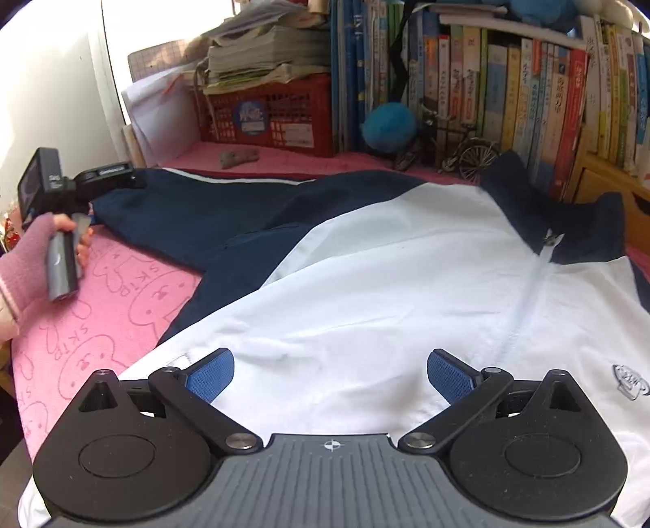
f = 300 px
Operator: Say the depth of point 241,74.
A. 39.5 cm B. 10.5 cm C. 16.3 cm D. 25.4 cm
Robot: A.
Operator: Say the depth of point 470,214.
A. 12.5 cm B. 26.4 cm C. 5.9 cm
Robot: B.
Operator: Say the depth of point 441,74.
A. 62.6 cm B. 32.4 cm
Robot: B.
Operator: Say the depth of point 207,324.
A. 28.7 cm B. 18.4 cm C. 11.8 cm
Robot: B.
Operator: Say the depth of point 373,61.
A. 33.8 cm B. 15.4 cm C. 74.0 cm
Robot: A.
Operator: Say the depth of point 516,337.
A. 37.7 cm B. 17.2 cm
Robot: B.
